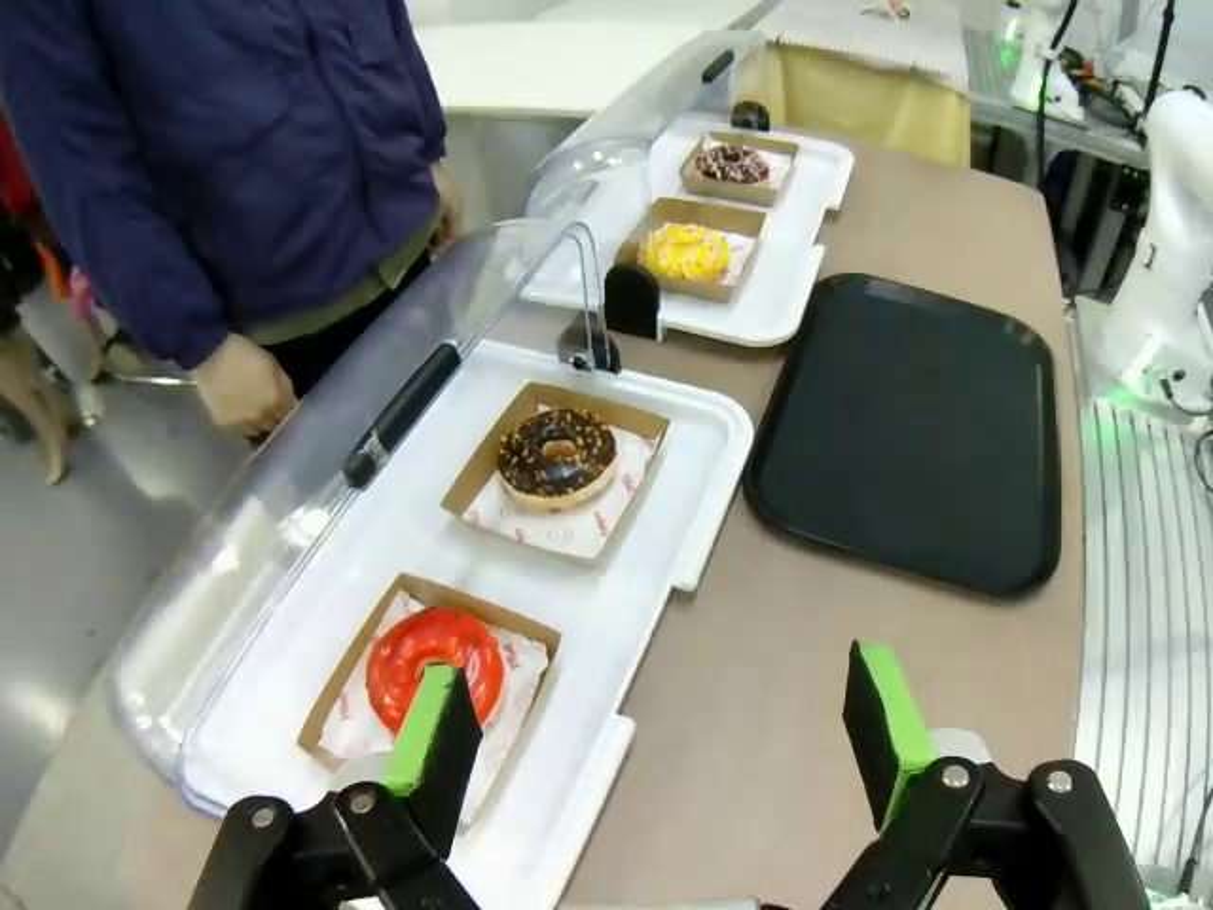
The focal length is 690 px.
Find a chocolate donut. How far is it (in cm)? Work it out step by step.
Position in the image: (558, 459)
Edge pixels: (499, 457), (616, 457)
Apparent size = 616 - 499 = 117 px
Real size ≈ 9.1 cm
Distance from the camera = focal length × real size / apparent size = 690 × 9.1 / 117 = 53.7 cm
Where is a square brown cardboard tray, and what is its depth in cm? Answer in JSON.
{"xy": [436, 596], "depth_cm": 45.9}
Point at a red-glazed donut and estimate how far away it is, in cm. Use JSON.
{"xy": [440, 634], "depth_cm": 42.6}
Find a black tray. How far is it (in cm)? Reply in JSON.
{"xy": [906, 444], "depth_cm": 54.3}
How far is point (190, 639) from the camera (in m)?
0.28
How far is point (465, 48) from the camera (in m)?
1.37
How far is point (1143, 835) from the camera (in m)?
0.40
